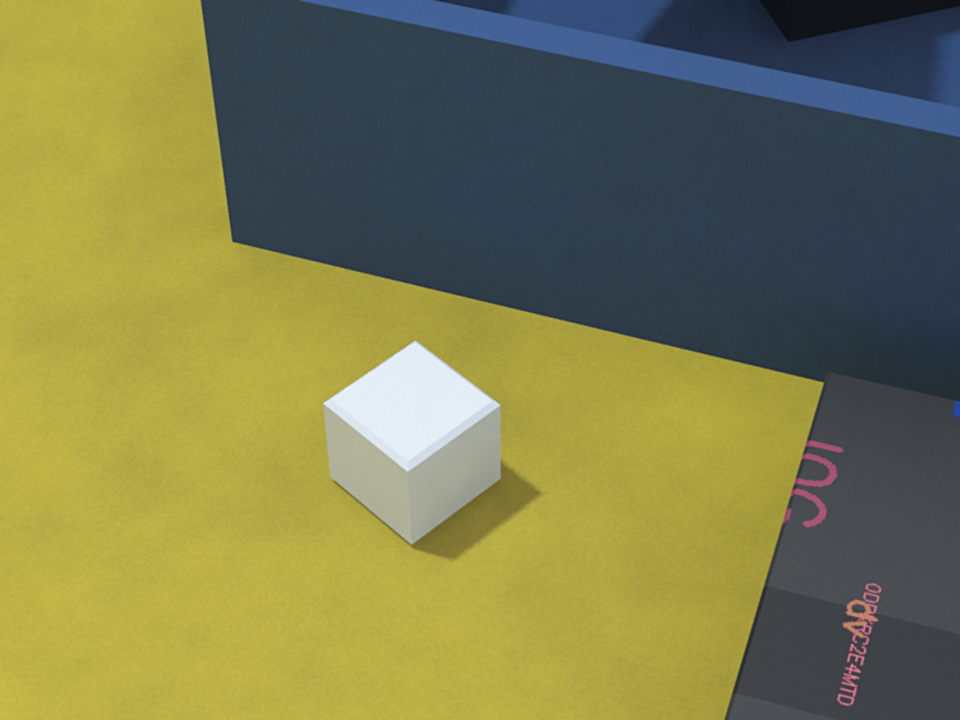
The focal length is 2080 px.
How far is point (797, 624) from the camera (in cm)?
37.4
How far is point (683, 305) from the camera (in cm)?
45.3
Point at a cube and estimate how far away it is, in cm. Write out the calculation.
Position in the image: (413, 441)
Opposite edges: (366, 374), (463, 505)
Size in pixels = √((463 - 366)² + (505 - 374)²) = 163 px
Physical size ≈ 3.4 cm
Distance from the camera = focal length × physical size / size in pixels = 2080 × 3.4 / 163 = 43.4 cm
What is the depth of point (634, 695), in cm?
39.9
